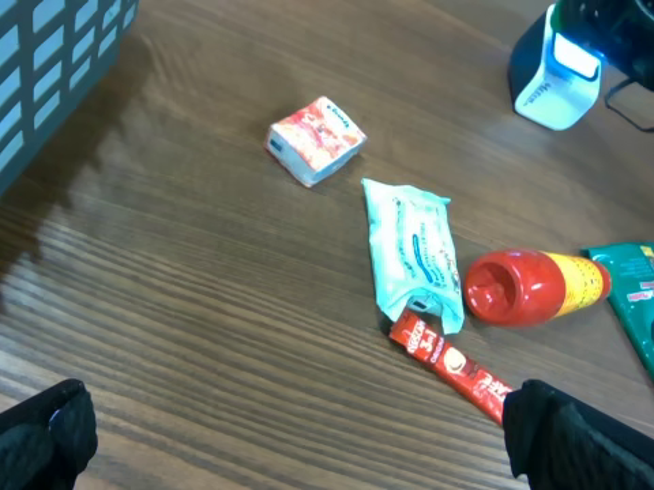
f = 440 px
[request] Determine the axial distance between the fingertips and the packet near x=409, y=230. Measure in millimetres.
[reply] ~236 mm
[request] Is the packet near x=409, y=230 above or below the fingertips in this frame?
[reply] above
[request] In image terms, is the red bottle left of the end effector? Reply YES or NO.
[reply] NO
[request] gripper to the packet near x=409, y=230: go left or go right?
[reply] right
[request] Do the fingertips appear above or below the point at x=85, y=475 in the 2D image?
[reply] above
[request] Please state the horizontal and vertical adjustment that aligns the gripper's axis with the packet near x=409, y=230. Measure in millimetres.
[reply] right by 78 mm, down by 65 mm
